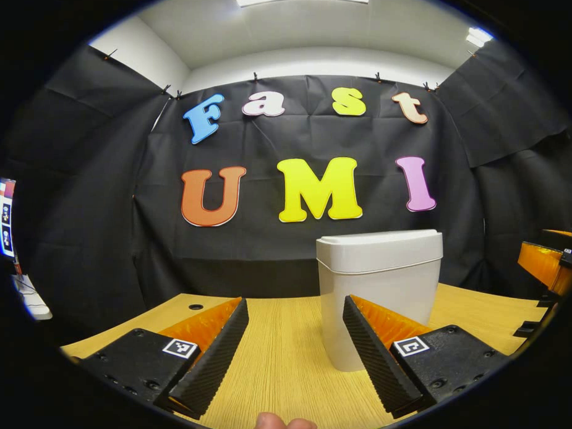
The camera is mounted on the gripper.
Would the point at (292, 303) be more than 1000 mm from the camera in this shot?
no

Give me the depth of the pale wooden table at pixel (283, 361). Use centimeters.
28.5

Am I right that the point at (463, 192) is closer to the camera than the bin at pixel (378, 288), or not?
no

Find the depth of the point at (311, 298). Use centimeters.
66.3

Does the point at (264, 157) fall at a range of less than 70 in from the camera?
yes

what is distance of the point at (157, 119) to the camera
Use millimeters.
787

